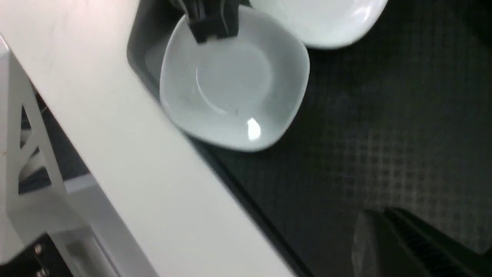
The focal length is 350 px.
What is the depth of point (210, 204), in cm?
33.9
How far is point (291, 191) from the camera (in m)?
0.330
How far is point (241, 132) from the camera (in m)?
0.339
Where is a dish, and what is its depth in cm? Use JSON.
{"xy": [235, 79], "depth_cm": 35.0}
